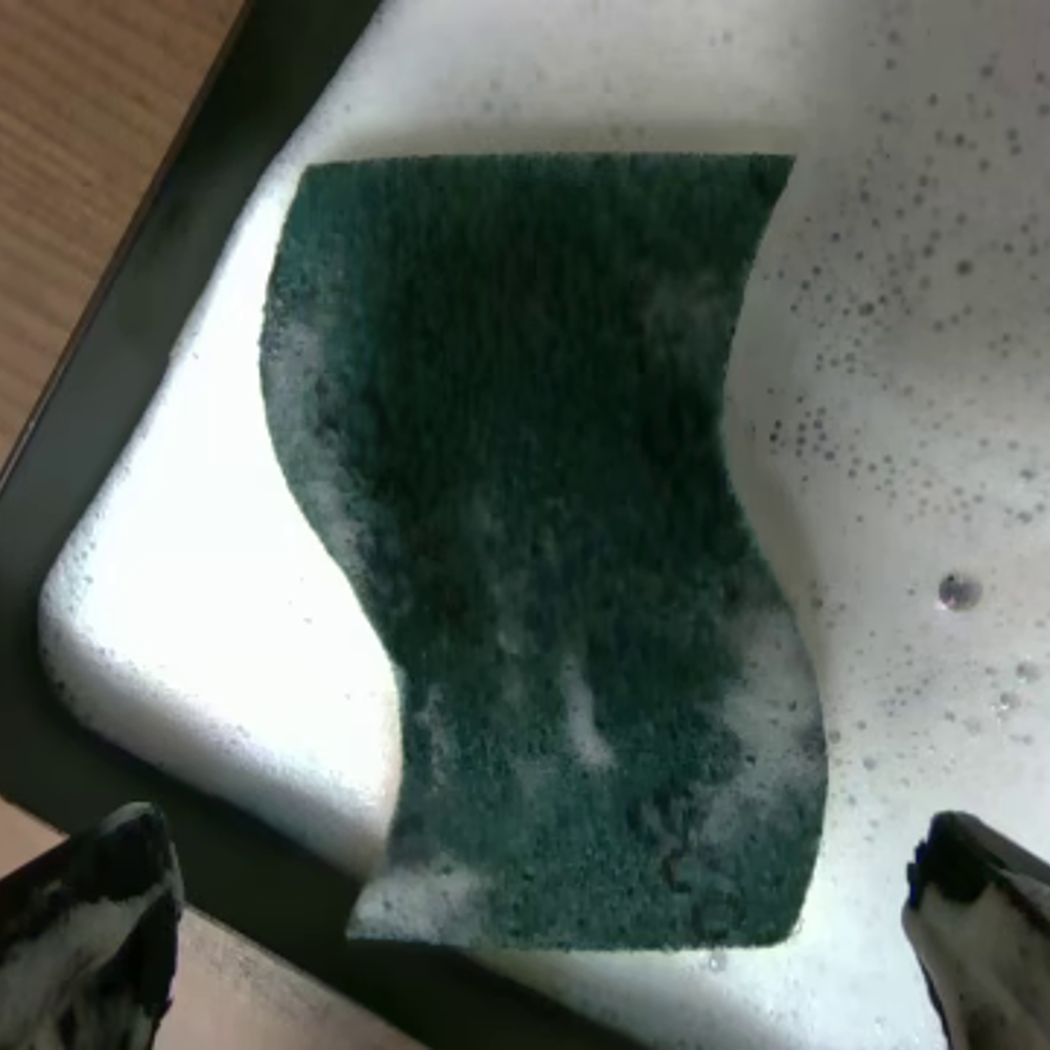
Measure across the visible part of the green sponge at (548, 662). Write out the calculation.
Real size ≈ 12.7 cm
Endpoints: (520, 156), (564, 948)
Size in the image = sqrt((564 - 520)^2 + (948 - 156)^2) = 793 px
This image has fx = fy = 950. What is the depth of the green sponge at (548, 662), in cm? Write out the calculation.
Distance from the camera = focal length * real size / size in the image = 950 * 12.7 / 793 = 15.2 cm
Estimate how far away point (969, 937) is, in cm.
8.5
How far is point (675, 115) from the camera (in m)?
0.152
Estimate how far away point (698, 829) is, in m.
0.156
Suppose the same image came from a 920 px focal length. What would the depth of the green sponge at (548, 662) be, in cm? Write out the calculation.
Distance from the camera = focal length * real size / size in the image = 920 * 12.7 / 793 = 14.7 cm
